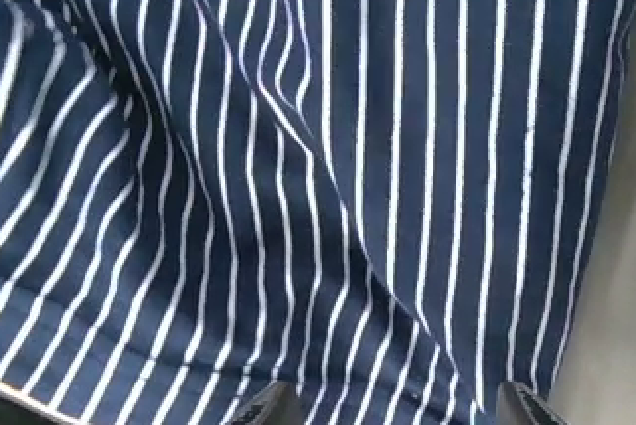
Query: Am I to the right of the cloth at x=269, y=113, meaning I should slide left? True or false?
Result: true
